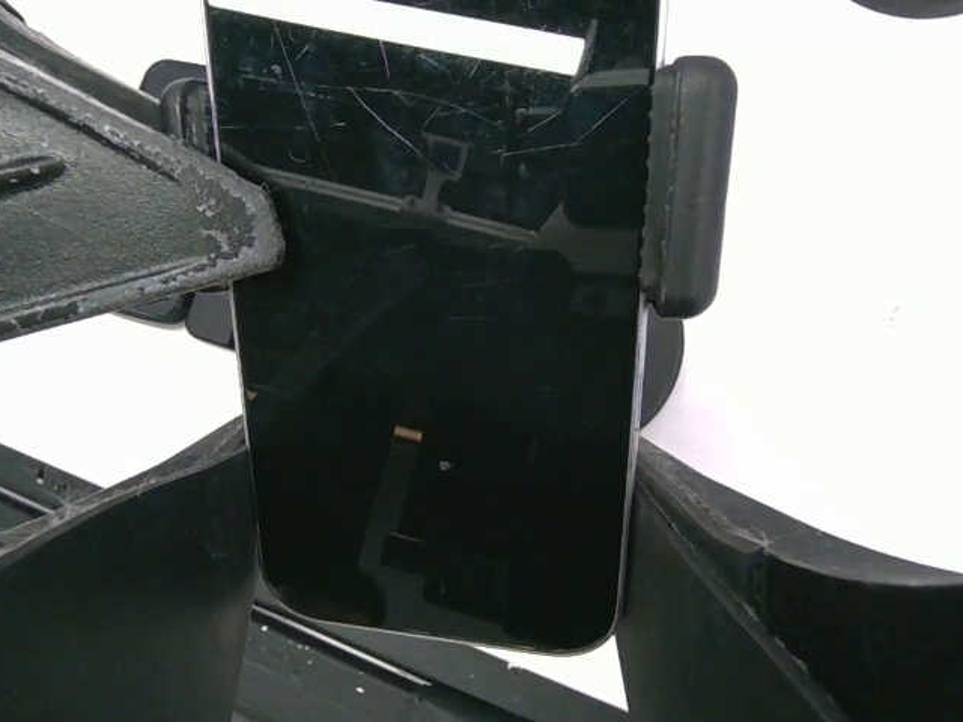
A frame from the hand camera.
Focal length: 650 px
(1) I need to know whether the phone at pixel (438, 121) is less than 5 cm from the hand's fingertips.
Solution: No.
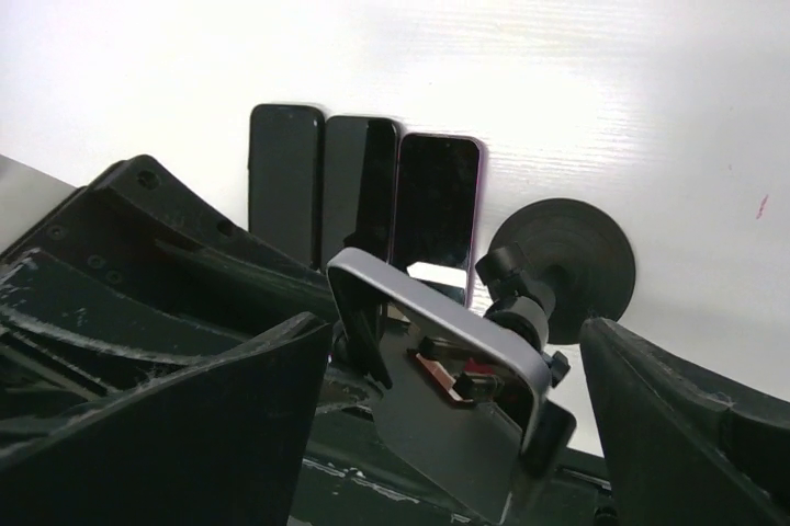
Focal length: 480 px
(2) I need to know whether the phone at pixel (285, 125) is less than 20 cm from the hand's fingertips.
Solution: No.
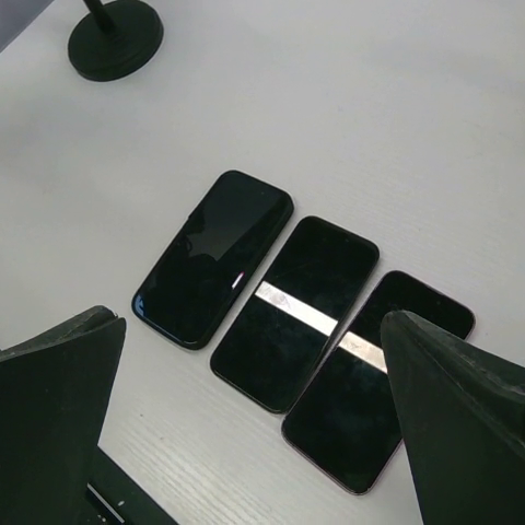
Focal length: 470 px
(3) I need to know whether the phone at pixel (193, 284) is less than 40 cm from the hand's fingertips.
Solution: Yes.
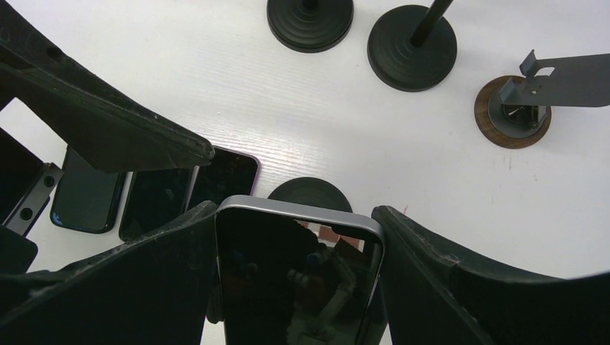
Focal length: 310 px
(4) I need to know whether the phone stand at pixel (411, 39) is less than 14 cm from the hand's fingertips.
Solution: No.
